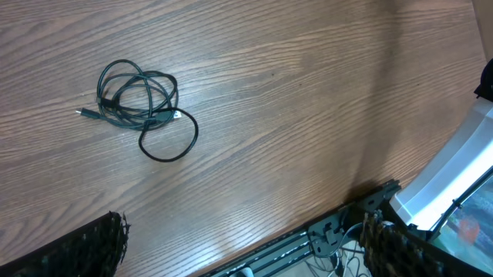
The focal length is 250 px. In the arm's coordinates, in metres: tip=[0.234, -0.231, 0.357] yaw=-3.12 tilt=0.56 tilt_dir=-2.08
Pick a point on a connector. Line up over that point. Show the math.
Connector: at (89, 114)
Spot straight below the gripper: (183, 161)
Offset right in the picture: about -0.149 m
Offset up in the picture: about 0.078 m
Picture right, in the arm's axes = (cos(yaw), sin(yaw)) = (cos(-3.12), sin(-3.12)) = (-1.000, -0.022)
Picture up, in the arm's axes = (-sin(yaw), cos(yaw)) = (0.022, -1.000)
Move = offset right * picture right + offset up * picture up = -0.149 * (-1.000, -0.022) + 0.078 * (0.022, -1.000) = (0.151, -0.075) m
Target = tip + move = (0.234, -0.231) + (0.151, -0.075) = (0.385, -0.306) m
Distance to move = sqrt(0.151^2 + (-0.075)^2) = 0.169 m
Lined up before the move (within 0.02 m)? 0.169 >= 0.02, so no
